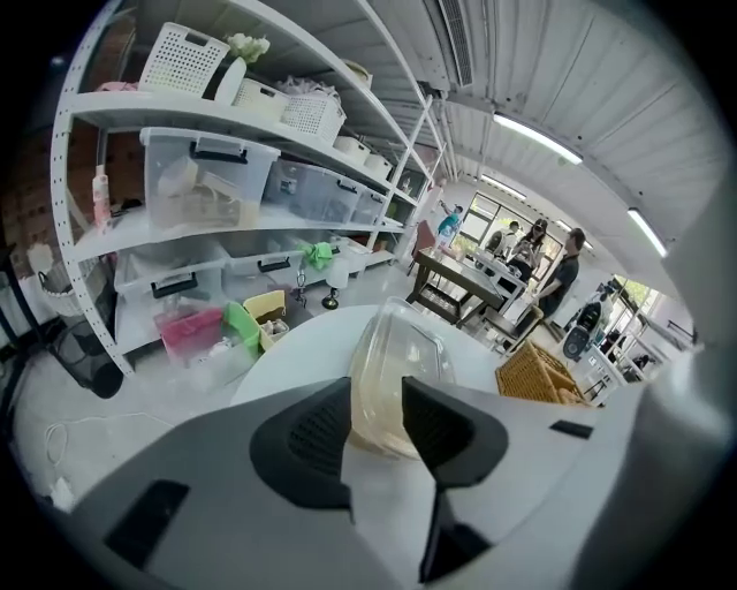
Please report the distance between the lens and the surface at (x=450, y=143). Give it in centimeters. 257.7 centimeters
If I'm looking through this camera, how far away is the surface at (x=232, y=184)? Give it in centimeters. 39.0 centimeters
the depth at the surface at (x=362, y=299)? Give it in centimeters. 162.1 centimeters
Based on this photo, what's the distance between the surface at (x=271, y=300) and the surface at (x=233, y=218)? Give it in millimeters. 488 millimeters
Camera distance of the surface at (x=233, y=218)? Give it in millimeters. 468 millimeters
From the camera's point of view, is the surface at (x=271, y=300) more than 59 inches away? No
